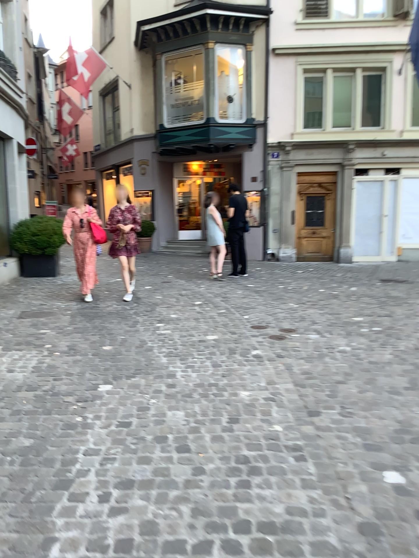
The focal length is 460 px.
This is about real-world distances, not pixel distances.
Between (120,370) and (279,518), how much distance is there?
2067mm

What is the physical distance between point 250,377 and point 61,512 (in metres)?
1.93

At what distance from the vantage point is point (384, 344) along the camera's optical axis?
4.46m

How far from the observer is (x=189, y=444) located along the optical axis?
259 centimetres

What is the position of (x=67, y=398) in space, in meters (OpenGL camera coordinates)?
(-0.97, -0.87, -3.18)

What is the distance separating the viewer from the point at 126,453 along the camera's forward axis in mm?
2482

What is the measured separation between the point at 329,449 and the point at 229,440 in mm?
557

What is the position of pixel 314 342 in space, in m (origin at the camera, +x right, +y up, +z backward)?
(1.05, -0.69, -4.60)

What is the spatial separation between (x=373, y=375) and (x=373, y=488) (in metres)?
1.58

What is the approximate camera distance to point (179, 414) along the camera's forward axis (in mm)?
2977

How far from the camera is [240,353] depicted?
427cm

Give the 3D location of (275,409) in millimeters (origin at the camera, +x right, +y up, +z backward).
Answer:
(438, -905, -3055)

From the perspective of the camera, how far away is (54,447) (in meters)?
2.54

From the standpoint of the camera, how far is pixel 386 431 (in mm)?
2727

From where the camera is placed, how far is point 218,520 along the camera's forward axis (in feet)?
6.44

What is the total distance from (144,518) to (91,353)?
7.81 ft

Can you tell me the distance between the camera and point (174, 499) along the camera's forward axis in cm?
211
